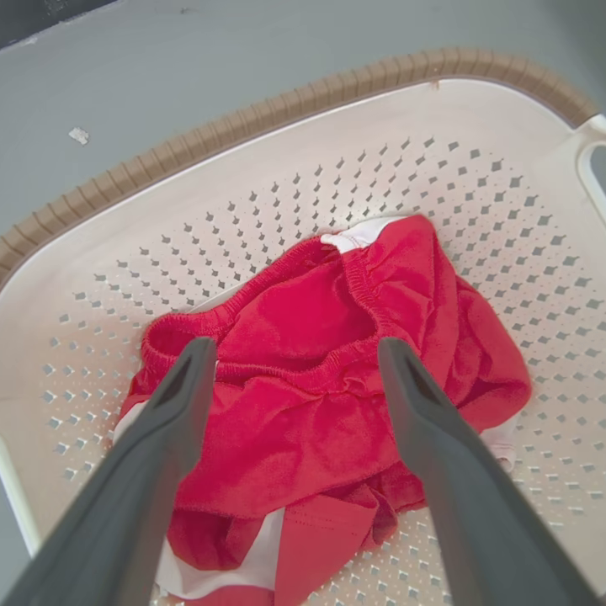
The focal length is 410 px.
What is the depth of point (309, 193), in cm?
22.7
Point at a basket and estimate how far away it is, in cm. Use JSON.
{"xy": [451, 135], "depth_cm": 20.7}
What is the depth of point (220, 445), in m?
0.249
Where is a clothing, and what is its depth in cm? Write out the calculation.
Location: (301, 457)
Edge pixels: (234, 294), (396, 519)
Size in the image = √((396 - 234)² + (519 - 294)²) = 277 px
Real size ≈ 17.4 cm
Distance from the camera = focal length × real size / size in the image = 410 × 17.4 / 277 = 25.8 cm
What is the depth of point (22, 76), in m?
0.336
